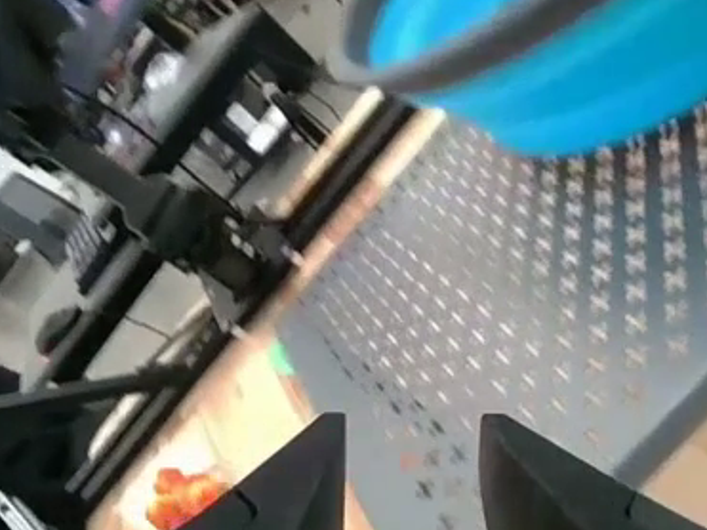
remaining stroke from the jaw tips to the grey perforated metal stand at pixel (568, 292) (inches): 3.8
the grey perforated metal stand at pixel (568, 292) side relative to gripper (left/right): right
